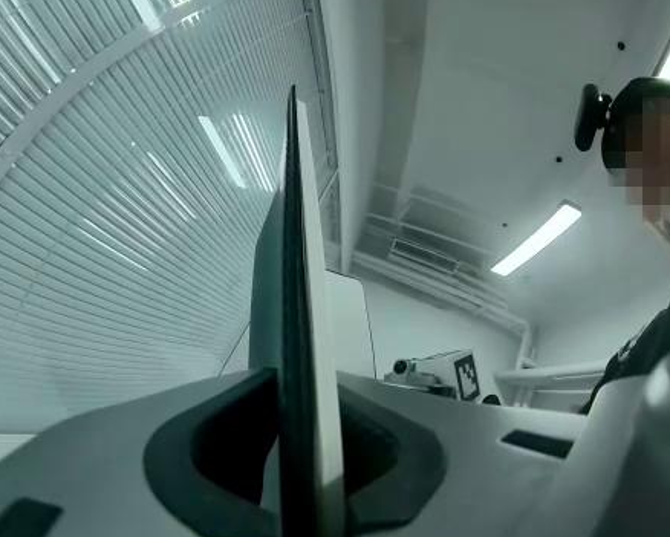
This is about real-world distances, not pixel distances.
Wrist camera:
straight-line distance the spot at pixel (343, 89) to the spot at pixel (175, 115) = 3.8 feet
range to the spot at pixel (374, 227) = 12.8 feet
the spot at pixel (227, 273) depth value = 3.2 feet
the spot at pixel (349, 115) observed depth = 4.9 feet
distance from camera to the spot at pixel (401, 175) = 9.7 feet
